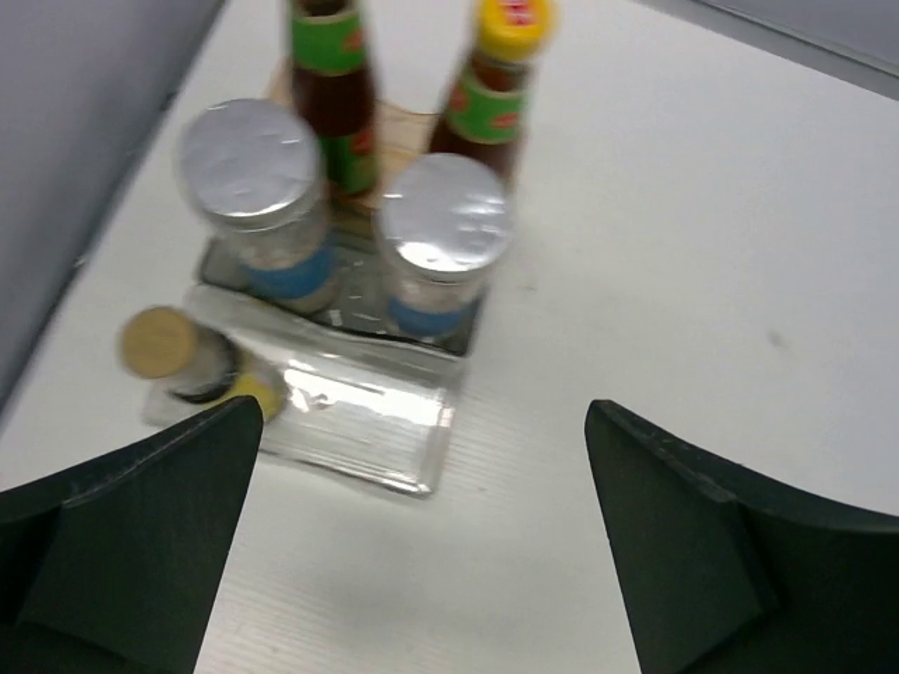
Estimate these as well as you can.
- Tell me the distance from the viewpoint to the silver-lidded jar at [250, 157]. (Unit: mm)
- I'd estimate 231 millimeters.
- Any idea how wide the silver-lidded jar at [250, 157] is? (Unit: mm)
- About 54 millimeters across.
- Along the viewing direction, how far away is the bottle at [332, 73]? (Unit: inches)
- Roughly 11 inches.
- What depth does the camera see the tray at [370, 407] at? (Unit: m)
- Approximately 0.37 meters.
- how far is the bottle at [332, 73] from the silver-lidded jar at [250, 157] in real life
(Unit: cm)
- Just about 7 centimeters.
